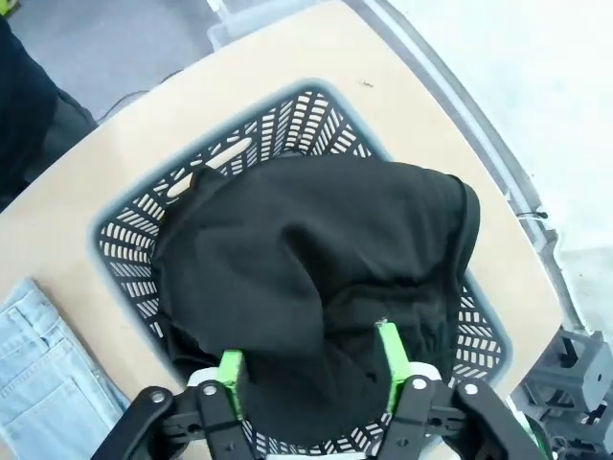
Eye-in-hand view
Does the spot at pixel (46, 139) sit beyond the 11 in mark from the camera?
yep
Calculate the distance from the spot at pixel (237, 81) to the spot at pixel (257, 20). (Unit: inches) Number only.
44.5
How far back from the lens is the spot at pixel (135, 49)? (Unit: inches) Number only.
49.9
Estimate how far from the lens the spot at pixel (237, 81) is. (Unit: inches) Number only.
14.9
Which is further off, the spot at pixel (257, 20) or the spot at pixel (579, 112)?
spot at pixel (257, 20)
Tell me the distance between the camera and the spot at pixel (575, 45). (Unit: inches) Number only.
32.8
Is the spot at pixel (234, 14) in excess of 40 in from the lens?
yep
